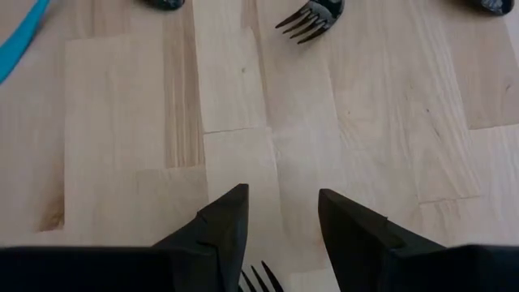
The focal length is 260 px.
Operator: If the light-blue handle at (13, 48) and the fork at (319, 13) traded places, would the light-blue handle at (13, 48) then be on the left or right of the fork at (319, 13) in the photo?
(A) left (B) right
Robot: (B)
Operator: Which side of the frame should the arm head for if it wants to touch the light-blue handle at (13, 48): right or left?
(A) left (B) right
Robot: (A)
